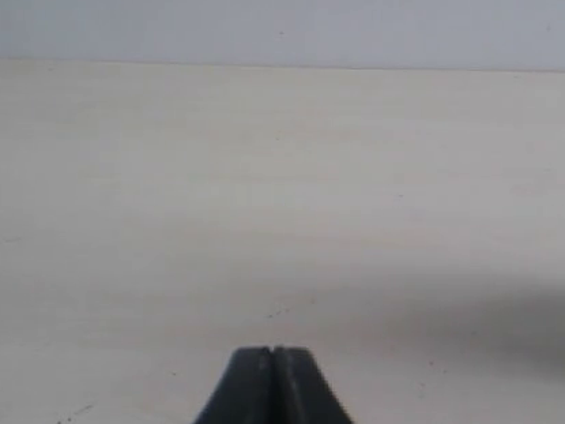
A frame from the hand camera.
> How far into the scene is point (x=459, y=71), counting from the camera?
Its depth is about 671mm.
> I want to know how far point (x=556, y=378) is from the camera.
346mm from the camera.
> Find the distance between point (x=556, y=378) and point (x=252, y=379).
Somewhere around 291mm.
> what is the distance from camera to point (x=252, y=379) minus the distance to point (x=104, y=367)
Something like -247mm.
